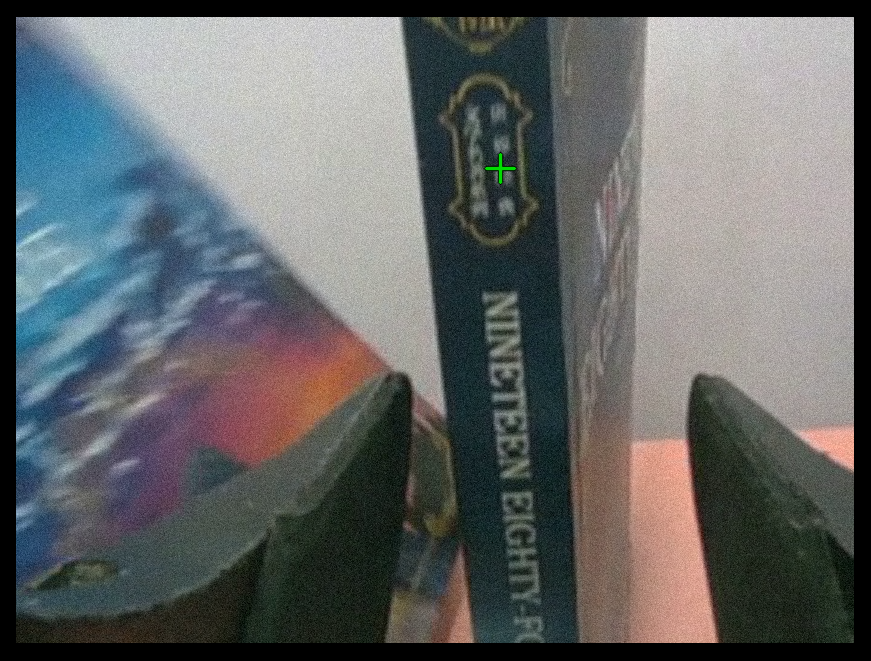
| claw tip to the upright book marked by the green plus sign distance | 6 centimeters |
